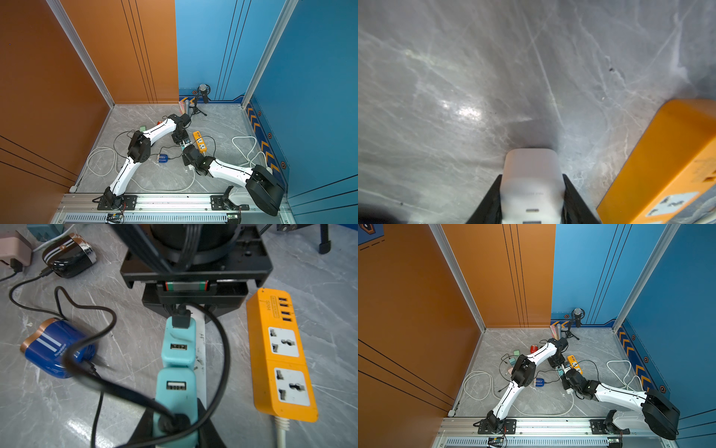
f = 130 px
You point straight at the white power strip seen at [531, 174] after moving 0.1 centimetres left and 2.2 centimetres up.
